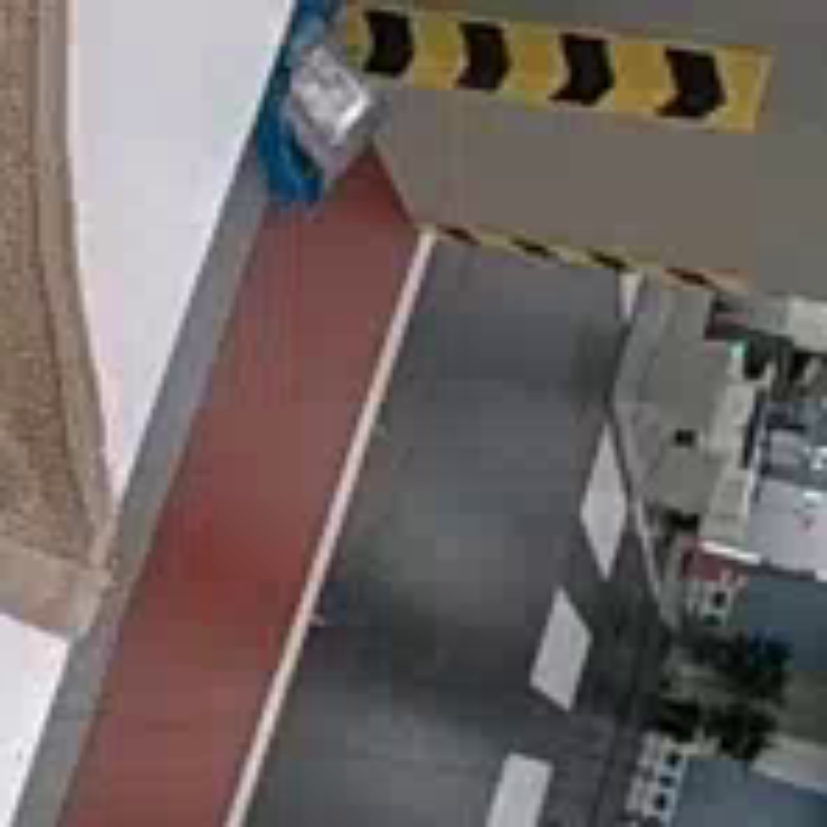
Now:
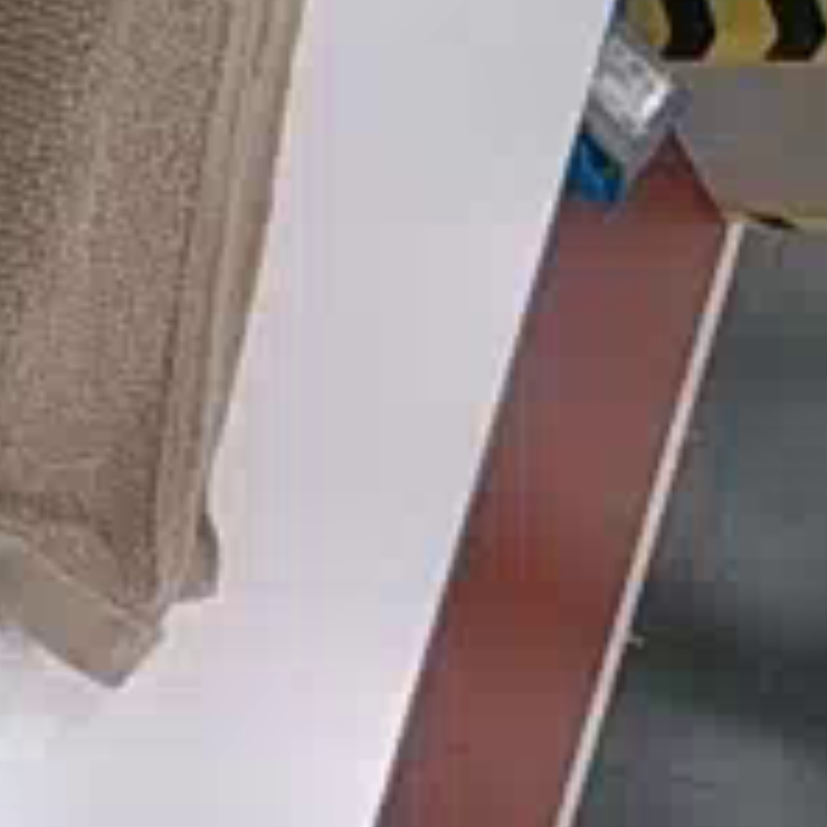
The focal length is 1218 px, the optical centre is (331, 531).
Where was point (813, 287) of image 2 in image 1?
[493, 300]
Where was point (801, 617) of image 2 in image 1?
[473, 606]
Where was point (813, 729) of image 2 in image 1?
[481, 711]
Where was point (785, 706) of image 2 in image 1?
[455, 689]
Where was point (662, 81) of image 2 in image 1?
[362, 93]
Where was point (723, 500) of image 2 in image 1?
[405, 493]
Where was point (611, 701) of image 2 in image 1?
[292, 683]
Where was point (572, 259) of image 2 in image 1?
[273, 256]
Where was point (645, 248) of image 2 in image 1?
[342, 250]
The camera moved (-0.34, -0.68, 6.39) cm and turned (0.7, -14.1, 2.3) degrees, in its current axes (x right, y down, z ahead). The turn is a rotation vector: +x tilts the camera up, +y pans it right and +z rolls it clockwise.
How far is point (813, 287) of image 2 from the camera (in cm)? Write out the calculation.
In image 1: (493, 300)
Lens distortion: small
Corrected for the turn = (493, 300) rotated by (-0.7, 14.1, -2.3) degrees = (804, 288)
Disparity in x = 804 − 813 = -9 px, too small to triangulate
Depth by eye ≈ 363.4 cm
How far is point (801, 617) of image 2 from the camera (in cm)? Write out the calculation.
In image 1: (473, 606)
Lens distortion: small
Corrected for the turn = (473, 606) rotated by (-0.7, 14.1, -2.3) degrees = (796, 614)
Disparity in x = 796 − 801 = -5 px, too small to triangulate
Depth by eye ≈ 443.2 cm
